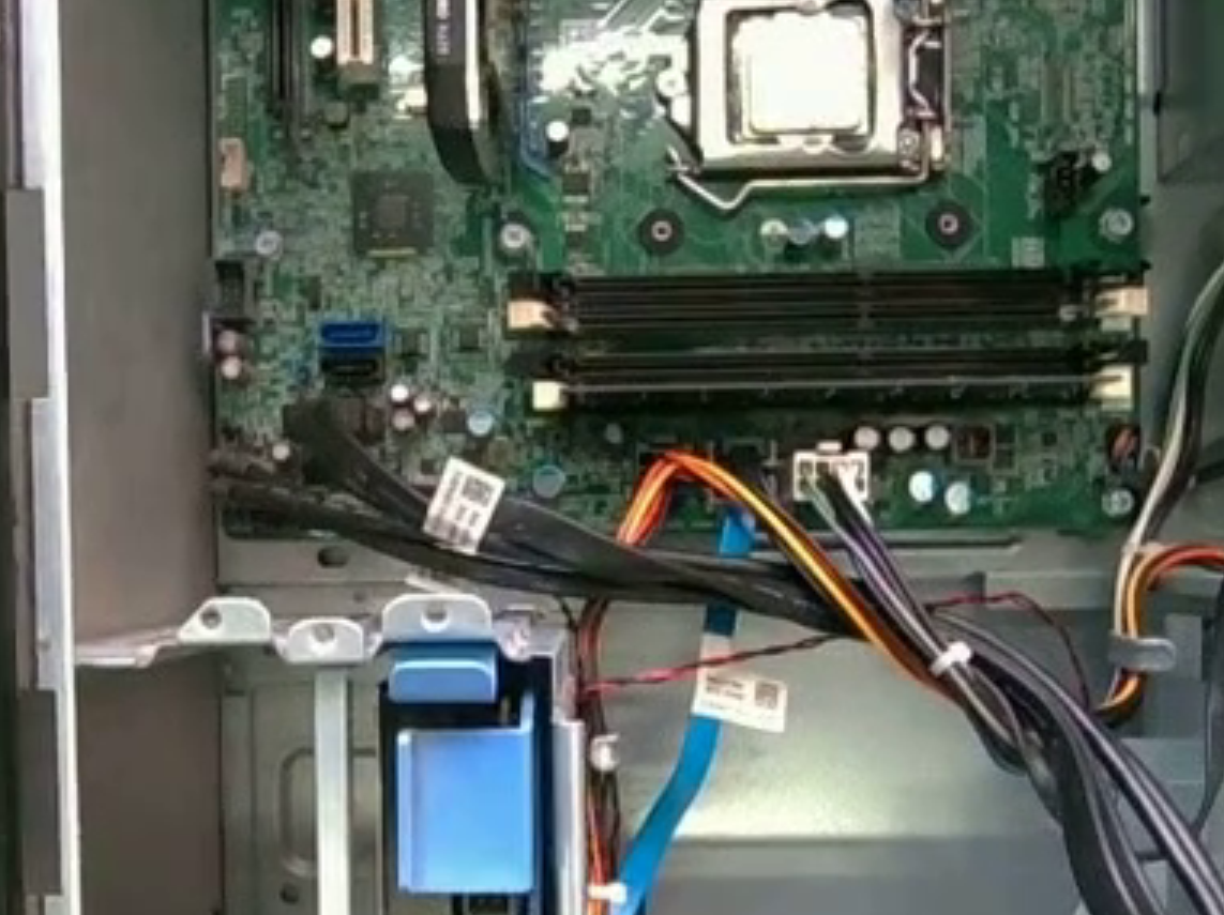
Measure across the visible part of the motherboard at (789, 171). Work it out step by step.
True size ≈ 24.1 cm
Edges: (216, 171), (1138, 171)
Apparent size = 1138 − 216 = 922 px
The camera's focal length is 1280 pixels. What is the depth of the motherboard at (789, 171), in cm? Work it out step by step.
Depth = focal length × true size ÷ apparent size = 1280 × 24.1 ÷ 922 = 33.5 cm
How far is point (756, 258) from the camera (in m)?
0.334
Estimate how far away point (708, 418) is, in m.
0.332
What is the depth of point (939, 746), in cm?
35.4
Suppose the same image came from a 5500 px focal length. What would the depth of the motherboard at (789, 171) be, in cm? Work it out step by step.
Depth = focal length × true size ÷ apparent size = 5500 × 24.1 ÷ 922 = 143.8 cm
